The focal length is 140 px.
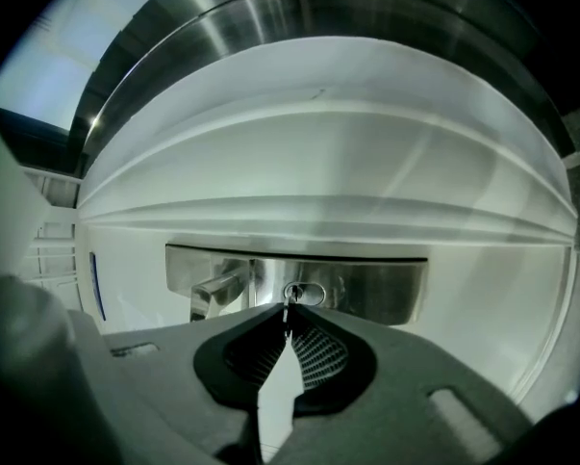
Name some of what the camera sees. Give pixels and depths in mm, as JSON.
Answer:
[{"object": "small metal key", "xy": [289, 295], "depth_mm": 130}]

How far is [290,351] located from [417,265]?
0.523 ft

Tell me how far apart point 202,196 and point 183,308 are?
168mm

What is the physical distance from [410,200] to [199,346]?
14.9 centimetres

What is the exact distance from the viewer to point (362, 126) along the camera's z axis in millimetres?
82

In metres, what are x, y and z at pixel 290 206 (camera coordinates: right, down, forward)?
(0.001, -0.020, 0.108)

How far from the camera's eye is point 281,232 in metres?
0.116

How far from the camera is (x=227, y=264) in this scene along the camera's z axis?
14.1 cm

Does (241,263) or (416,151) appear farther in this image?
(241,263)

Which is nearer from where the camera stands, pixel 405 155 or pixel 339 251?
pixel 405 155

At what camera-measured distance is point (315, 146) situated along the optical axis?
0.092 meters

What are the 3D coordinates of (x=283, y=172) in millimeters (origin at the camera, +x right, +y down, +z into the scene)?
(-5, -44, 101)

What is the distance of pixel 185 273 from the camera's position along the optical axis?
16.0 cm

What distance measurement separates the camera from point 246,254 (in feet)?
0.454

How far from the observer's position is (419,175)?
81mm

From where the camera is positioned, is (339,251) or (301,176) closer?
(301,176)

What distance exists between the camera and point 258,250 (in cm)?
13.7

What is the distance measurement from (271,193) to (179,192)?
101mm
